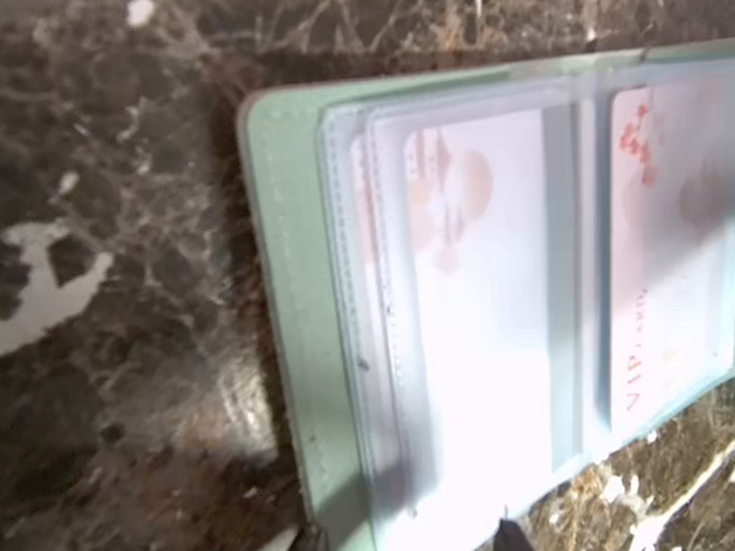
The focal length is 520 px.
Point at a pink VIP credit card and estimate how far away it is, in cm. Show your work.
Position in the image: (679, 133)
Endpoints: (676, 407), (678, 78)
Span in pixels = sqrt((678 - 676)^2 + (407 - 78)^2) = 329 px
Actual span: about 9.1 cm
Distance from the camera = focal length * actual span / span in pixels = 520 * 9.1 / 329 = 14.4 cm
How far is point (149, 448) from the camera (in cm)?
8.7
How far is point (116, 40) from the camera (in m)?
0.075
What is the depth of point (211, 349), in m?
0.090
